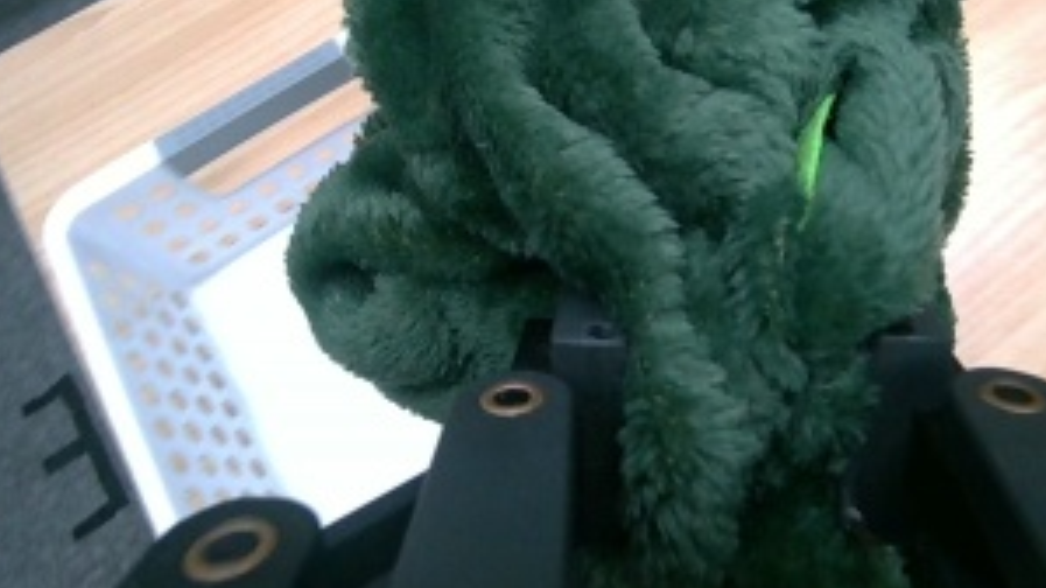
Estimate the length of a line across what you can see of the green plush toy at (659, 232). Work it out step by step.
True size ≈ 8.2 cm
Edges: (295, 232), (946, 232)
Apparent size = 946 − 295 = 651 px
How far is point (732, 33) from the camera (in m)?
0.073
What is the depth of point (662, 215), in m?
0.077
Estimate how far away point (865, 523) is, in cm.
7.9
